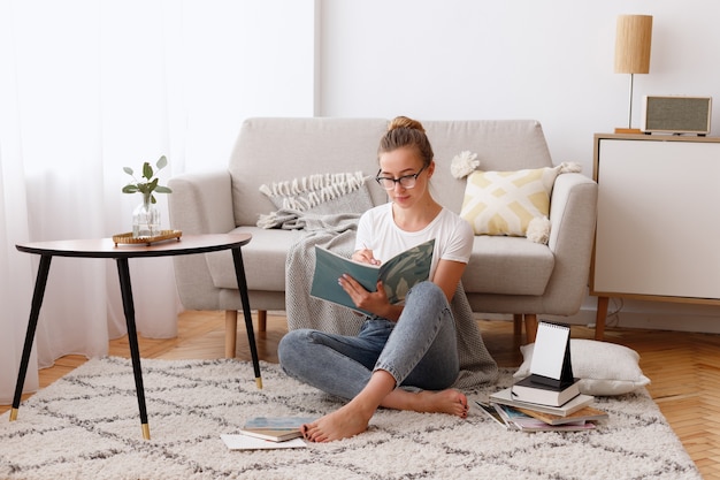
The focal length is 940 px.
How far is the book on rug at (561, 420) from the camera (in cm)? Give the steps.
Endpoints: (524, 414), (606, 412)
Physical size ≈ 22.3 cm
Apparent size = √((606 - 524)² + (414 - 412)²) = 82 px
Distance from the camera = focal length · physical size / apparent size = 940 · 22.3 / 82 = 255.6 cm
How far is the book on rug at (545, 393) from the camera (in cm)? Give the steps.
Endpoints: (510, 389), (580, 393)
Physical size ≈ 19.1 cm
Apparent size = √((580 - 510)² + (393 - 389)²) = 70 px
Distance from the camera = focal length · physical size / apparent size = 940 · 19.1 / 70 = 256.5 cm
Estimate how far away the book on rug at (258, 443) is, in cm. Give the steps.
Endpoints: (221, 441), (306, 447)
Physical size ≈ 21.3 cm
Apparent size = √((306 - 221)² + (447 - 441)²) = 85 px
Distance from the camera = focal length · physical size / apparent size = 940 · 21.3 / 85 = 235.6 cm
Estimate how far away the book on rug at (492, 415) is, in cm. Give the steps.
Endpoints: (475, 401), (508, 427)
Physical size ≈ 11.8 cm
Apparent size = √((508 - 475)² + (427 - 401)²) = 42 px
Distance from the camera = focal length · physical size / apparent size = 940 · 11.8 / 42 = 264.1 cm
